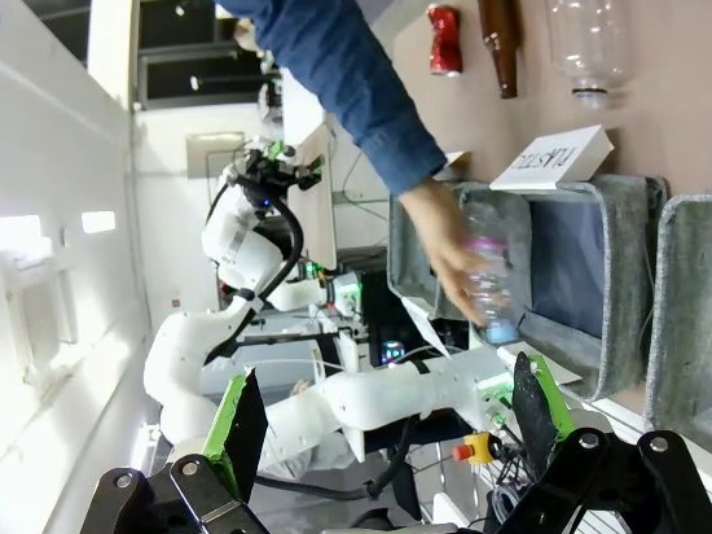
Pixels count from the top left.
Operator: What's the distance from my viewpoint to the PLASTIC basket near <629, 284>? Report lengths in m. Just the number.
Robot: 0.39
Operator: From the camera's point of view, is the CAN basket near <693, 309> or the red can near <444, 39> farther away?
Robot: red can
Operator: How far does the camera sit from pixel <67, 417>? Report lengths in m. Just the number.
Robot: 2.46
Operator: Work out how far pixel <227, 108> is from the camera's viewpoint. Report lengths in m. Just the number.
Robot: 5.68
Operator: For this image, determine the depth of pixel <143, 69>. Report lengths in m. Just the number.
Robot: 5.33
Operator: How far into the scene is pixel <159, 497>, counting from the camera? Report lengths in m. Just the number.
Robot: 0.09
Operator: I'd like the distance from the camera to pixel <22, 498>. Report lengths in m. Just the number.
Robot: 1.67
